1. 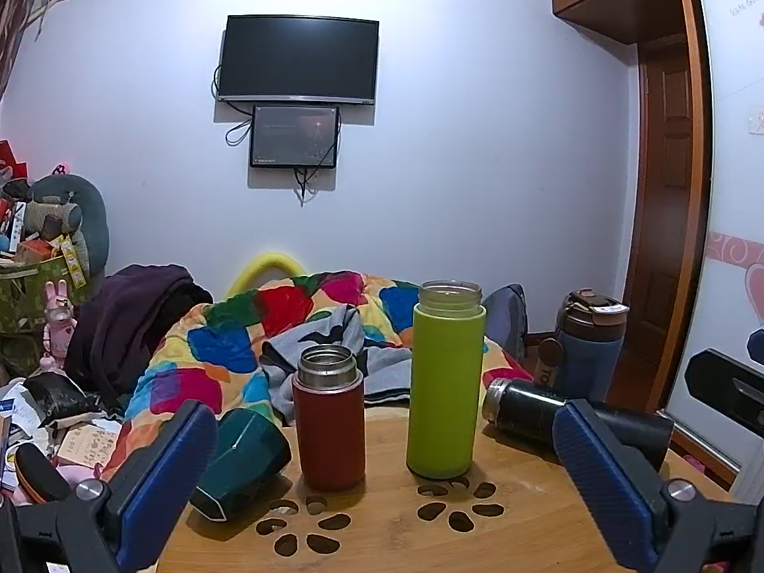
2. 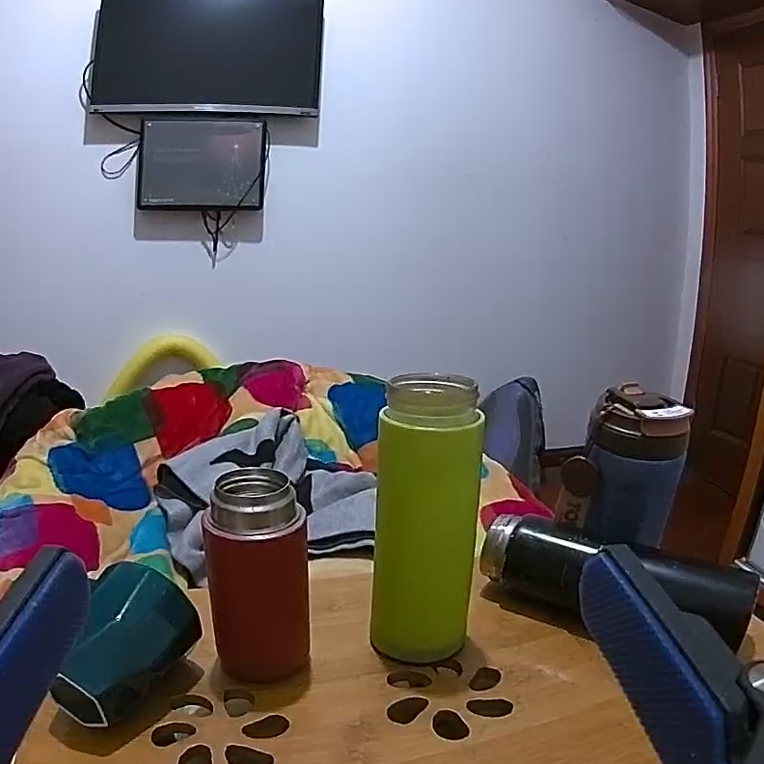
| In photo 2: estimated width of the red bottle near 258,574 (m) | 0.059 |
